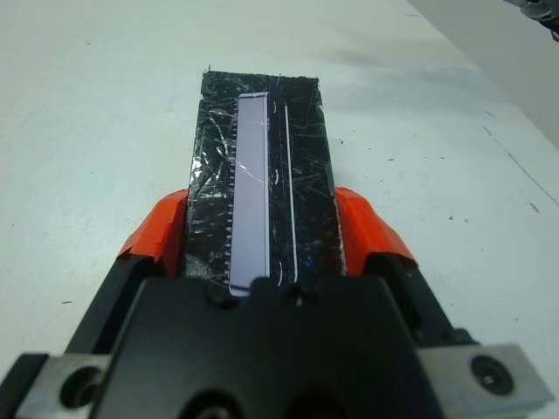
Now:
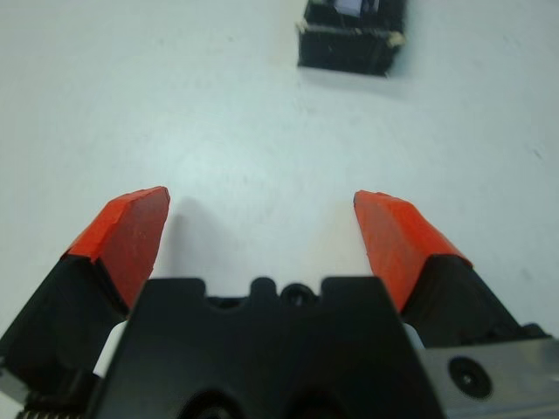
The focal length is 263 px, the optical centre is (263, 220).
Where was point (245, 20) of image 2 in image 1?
[92, 256]
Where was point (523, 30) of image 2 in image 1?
[468, 198]
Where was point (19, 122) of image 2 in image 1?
out of view
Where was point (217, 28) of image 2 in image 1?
[36, 284]
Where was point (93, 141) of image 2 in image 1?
out of view
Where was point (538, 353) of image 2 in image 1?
on the gripper
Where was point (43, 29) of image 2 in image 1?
out of view
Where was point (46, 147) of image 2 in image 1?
out of view
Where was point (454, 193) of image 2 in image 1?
out of view
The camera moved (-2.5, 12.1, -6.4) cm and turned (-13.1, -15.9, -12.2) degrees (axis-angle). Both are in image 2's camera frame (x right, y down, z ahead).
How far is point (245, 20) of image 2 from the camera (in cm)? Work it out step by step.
Same point in image 1: (92, 256)
Lens distortion: small
Corrected for the turn = (92, 256) rotated by (13.1, 15.9, 12.2) degrees = (184, 169)
Shift in y = 169 − 20 = 149 px
Pixels from centre = 169 − 220 = -51 px
Depth = (focal length × move down − pixels from centre × move ahead) / shift = (263 × 12.1 − (-51) × (-6.4)) / 149 = (3182.3 − 326.4) / 149 = 2855.9 / 149 = 19.2 cm
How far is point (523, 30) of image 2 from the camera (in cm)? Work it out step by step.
Same point in image 1: (468, 198)
Lens distortion: too large to triangulate
Estimated depth ≈ 17.3 cm
